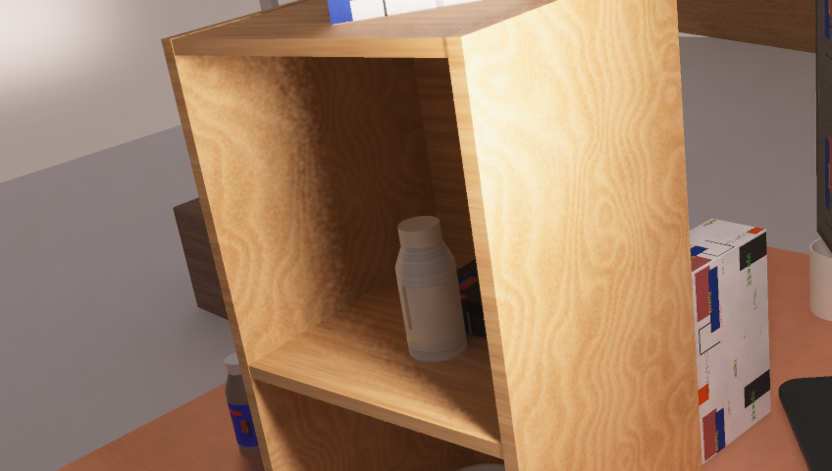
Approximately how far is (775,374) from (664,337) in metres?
0.448

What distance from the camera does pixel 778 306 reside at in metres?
1.266

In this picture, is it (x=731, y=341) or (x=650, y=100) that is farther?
(x=731, y=341)

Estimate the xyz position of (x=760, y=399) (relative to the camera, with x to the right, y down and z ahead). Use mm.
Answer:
(359, 171, 1033)

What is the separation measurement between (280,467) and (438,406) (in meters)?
0.198

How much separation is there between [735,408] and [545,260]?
0.501 meters

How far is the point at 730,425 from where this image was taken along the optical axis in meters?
1.003

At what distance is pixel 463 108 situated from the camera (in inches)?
20.71

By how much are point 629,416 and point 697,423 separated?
0.123 m

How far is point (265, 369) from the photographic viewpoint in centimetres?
74.6

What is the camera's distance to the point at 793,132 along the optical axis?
403.1 cm

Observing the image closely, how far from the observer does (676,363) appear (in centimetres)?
75.8

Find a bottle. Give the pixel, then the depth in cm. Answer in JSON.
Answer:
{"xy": [429, 291], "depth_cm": 69.6}

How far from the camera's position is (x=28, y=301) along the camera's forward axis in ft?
11.642

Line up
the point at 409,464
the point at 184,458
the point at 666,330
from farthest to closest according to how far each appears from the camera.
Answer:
the point at 184,458
the point at 409,464
the point at 666,330

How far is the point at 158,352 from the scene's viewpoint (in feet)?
9.809

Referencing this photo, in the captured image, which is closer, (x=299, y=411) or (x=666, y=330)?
(x=666, y=330)

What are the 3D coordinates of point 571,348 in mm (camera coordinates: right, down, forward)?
(99, 72, 634)
